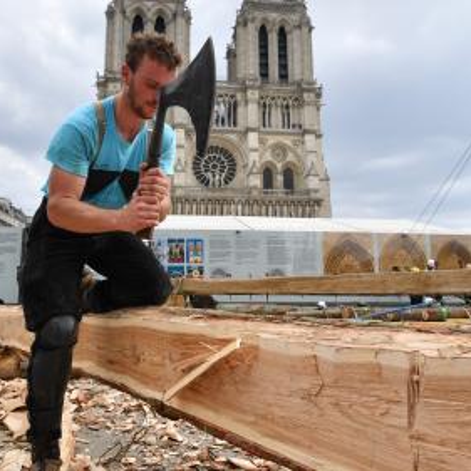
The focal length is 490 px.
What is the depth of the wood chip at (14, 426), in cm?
283.6
